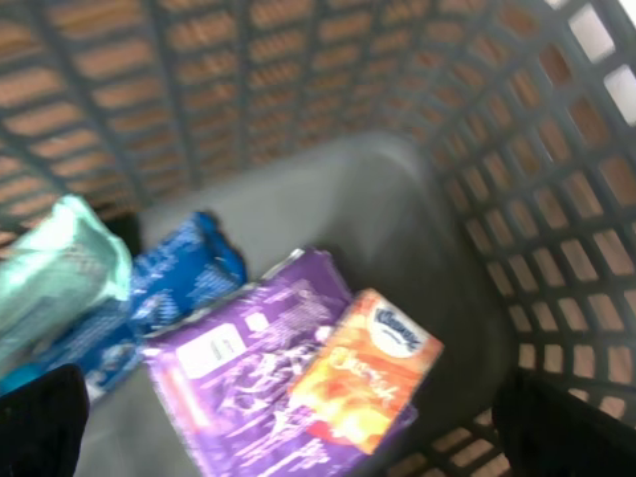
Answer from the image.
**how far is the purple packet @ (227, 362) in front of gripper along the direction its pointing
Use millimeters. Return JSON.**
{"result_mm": 121}

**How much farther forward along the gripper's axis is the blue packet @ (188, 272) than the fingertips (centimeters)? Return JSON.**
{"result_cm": 17.6}

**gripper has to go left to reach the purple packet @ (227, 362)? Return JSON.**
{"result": true}

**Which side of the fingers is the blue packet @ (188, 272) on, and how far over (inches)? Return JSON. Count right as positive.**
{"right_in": -2.6}

